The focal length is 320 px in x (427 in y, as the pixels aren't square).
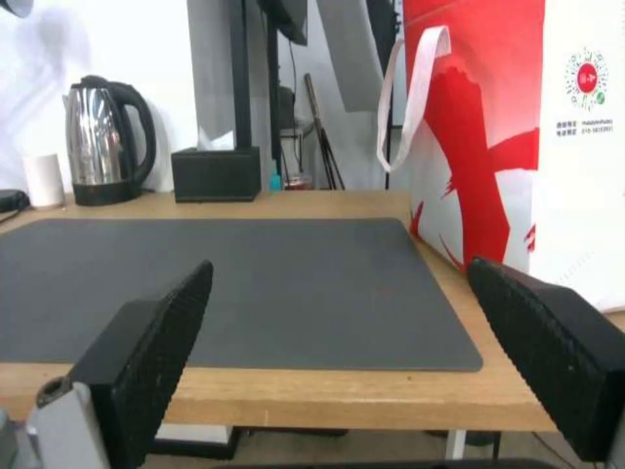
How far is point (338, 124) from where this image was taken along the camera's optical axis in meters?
3.403

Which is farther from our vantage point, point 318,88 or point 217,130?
point 318,88

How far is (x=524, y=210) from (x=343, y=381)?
224 millimetres

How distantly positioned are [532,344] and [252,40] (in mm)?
1253

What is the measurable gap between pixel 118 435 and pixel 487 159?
36.0 centimetres

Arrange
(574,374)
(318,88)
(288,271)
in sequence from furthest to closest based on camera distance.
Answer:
(318,88) > (288,271) > (574,374)

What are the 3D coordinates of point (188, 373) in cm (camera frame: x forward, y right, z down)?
(28.7, -11.4, 9.3)

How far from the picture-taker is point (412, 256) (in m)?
0.497

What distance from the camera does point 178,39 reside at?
82.1 centimetres

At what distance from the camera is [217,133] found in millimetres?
1000

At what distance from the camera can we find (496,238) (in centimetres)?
34.6

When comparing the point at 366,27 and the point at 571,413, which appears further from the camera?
the point at 366,27

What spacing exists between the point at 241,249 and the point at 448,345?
344 millimetres

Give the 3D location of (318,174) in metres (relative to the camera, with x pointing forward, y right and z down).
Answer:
(3.550, 0.040, -0.513)

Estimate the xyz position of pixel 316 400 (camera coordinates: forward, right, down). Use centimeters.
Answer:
(26.1, 0.1, 10.0)

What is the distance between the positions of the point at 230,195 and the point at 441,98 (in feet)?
1.868

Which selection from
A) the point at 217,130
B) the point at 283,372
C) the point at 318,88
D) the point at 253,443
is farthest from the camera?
the point at 318,88

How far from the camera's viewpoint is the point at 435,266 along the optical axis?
0.469 meters

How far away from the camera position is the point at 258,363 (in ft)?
0.976

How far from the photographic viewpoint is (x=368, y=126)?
11.039 ft

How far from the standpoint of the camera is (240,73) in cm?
93.3

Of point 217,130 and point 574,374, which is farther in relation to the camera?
point 217,130

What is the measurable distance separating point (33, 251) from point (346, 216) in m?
0.572
